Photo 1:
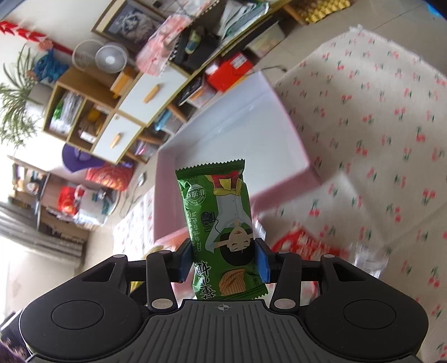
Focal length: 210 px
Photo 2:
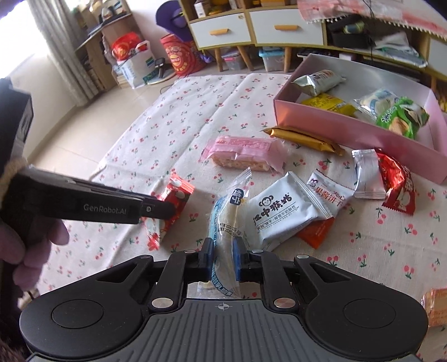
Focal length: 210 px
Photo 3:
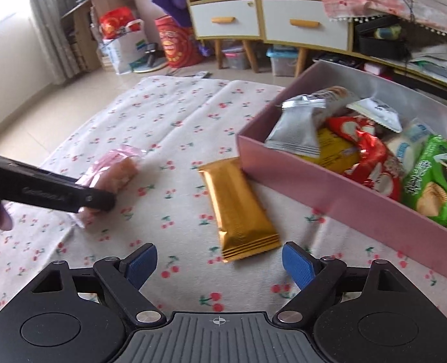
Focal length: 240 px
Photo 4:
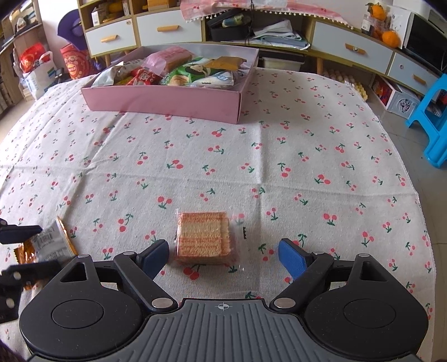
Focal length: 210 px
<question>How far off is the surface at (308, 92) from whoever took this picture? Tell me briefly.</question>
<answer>30 centimeters.</answer>
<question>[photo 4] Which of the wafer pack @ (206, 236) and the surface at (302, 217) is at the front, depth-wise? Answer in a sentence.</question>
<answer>It looks like the wafer pack @ (206, 236) is nearer.</answer>
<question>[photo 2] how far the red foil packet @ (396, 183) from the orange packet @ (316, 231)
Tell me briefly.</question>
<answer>~10 centimeters</answer>
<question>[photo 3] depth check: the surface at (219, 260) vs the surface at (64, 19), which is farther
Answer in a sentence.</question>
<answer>The surface at (64, 19), it's more distant.</answer>
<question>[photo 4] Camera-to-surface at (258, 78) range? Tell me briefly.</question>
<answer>Depth: 32 centimeters.</answer>
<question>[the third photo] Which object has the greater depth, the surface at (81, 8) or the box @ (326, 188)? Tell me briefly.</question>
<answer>Farther: the surface at (81, 8)</answer>
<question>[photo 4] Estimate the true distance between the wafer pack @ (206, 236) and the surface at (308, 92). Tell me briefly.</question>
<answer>Close to 29 centimeters.</answer>
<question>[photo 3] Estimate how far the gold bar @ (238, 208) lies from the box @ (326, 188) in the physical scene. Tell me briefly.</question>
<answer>roughly 6 centimeters</answer>
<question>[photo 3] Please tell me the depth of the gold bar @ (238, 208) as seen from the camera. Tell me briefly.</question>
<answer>Somewhere near 17 centimeters.</answer>
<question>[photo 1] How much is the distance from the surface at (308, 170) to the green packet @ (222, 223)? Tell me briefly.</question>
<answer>About 11 centimeters apart.</answer>
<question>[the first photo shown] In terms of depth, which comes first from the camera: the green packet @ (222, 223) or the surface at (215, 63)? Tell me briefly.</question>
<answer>Looks like the green packet @ (222, 223).</answer>
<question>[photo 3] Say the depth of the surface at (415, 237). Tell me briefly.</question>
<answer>Maybe 12 centimeters.</answer>
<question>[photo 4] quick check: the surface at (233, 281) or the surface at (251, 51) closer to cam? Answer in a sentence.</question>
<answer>Pretty sure it's the surface at (233, 281).</answer>
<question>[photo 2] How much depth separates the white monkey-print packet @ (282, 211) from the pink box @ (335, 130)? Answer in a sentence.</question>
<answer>The pink box @ (335, 130) sits 4 centimeters further back.</answer>
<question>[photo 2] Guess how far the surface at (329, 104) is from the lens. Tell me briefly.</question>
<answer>Roughly 23 centimeters.</answer>
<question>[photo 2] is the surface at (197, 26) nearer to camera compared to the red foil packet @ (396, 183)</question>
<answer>no</answer>
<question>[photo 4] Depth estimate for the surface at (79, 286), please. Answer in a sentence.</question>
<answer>It's about 6 centimeters away.</answer>
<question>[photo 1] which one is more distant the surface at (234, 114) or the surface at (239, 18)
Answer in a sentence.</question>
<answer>The surface at (239, 18) is farther.</answer>
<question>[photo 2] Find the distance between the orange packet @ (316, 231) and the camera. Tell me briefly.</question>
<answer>Around 17 centimeters.</answer>
